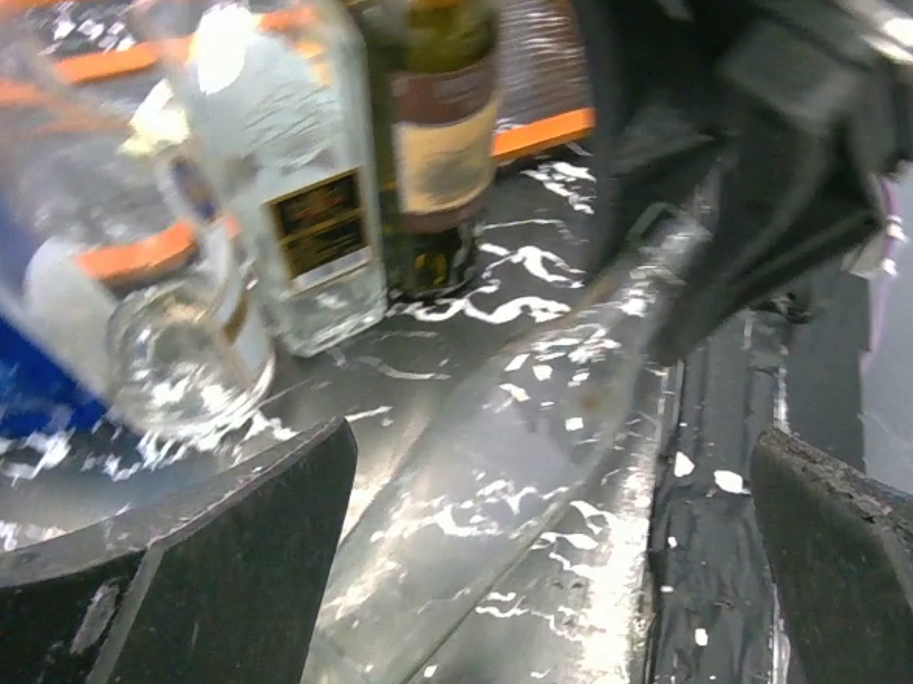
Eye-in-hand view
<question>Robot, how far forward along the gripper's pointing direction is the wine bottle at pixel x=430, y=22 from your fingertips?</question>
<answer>7.5 in</answer>
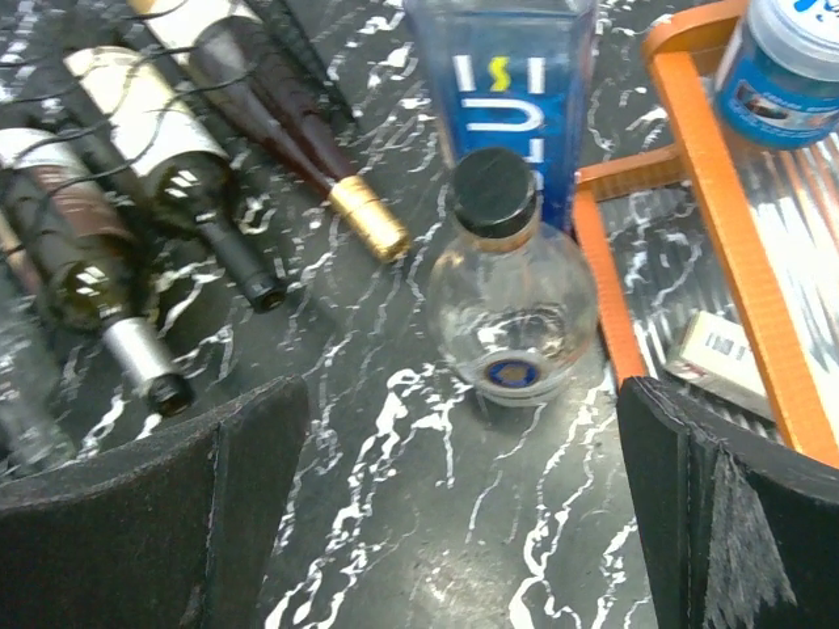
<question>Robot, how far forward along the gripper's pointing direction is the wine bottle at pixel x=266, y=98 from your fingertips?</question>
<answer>12.2 in</answer>
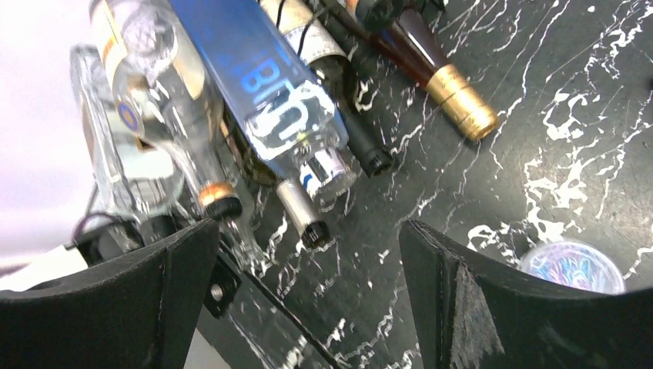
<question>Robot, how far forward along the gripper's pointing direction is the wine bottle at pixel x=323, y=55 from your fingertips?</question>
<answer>8.6 in</answer>
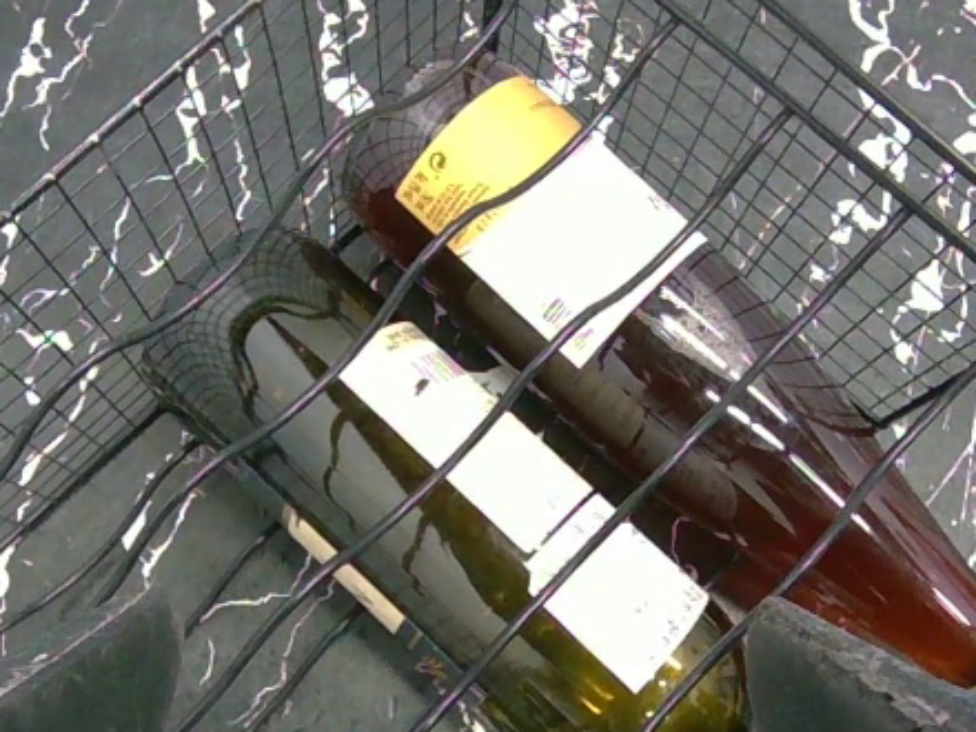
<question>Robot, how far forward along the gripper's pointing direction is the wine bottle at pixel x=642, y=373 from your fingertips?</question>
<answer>5.2 in</answer>
